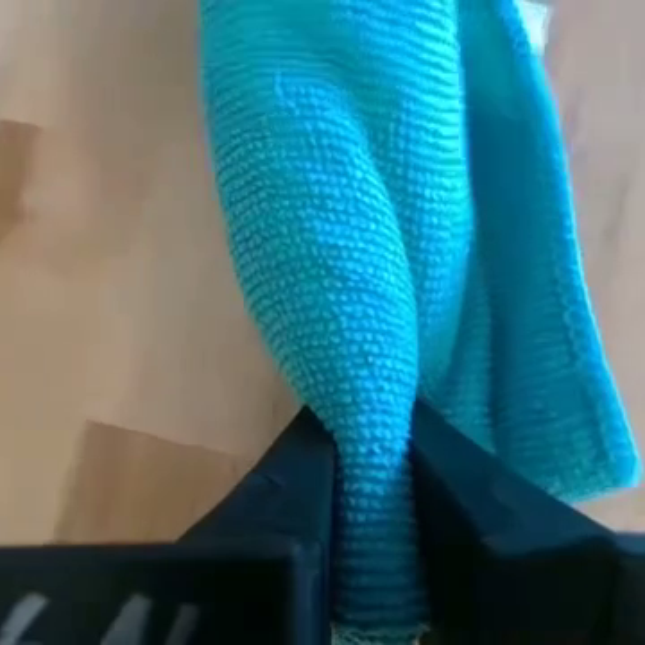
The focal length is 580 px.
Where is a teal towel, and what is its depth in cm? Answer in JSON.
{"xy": [382, 115], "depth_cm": 9.8}
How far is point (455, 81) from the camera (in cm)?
10.1
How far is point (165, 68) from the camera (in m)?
0.116
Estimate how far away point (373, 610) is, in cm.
8.0
